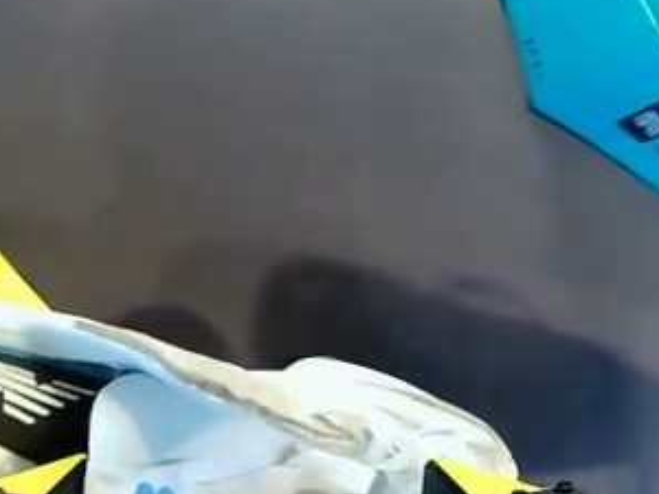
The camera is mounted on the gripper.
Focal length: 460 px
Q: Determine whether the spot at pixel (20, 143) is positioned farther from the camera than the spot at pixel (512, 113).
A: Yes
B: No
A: B: No
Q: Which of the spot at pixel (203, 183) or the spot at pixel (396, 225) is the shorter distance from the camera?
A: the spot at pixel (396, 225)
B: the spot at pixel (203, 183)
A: B: the spot at pixel (203, 183)
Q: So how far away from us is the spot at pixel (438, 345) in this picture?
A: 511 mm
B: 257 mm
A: B: 257 mm
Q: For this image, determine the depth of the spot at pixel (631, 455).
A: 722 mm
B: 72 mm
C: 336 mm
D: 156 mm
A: C: 336 mm
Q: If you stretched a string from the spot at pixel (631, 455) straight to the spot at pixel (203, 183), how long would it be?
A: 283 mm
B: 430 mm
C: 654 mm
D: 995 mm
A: B: 430 mm
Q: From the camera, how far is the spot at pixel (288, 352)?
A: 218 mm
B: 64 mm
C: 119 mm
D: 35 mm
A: A: 218 mm
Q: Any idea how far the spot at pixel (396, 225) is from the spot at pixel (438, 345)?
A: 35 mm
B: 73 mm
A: B: 73 mm
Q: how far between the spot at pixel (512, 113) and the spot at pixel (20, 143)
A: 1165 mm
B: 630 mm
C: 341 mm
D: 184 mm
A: C: 341 mm
